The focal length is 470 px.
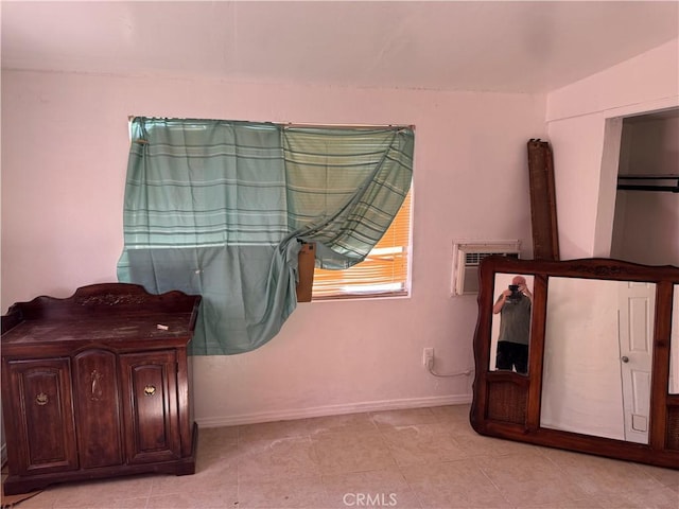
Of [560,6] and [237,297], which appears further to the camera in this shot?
[237,297]

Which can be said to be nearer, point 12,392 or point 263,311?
point 12,392

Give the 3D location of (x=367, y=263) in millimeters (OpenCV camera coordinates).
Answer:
(186, 60, 3117)

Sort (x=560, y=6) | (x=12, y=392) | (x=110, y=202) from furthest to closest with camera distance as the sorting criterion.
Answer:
(x=110, y=202) → (x=12, y=392) → (x=560, y=6)

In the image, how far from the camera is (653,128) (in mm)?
3260

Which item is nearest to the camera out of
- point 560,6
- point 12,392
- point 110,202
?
point 560,6

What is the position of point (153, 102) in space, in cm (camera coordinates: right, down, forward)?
(-105, -86, 265)

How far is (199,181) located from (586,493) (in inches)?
104

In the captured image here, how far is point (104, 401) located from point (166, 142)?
4.66ft

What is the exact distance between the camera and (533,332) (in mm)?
2760

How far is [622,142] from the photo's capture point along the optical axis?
3.40 m

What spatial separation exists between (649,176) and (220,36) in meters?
2.87

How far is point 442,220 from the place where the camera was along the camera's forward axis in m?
3.12

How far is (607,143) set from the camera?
9.00 feet

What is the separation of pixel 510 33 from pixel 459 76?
68 centimetres

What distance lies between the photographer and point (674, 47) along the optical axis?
7.24 feet

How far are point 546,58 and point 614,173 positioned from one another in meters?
0.87

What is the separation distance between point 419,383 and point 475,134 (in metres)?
1.73

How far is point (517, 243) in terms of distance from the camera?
321cm

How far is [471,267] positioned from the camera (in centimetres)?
316

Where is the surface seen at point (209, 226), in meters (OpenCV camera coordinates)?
(-0.77, -0.17, 2.78)

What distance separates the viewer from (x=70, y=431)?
231 cm
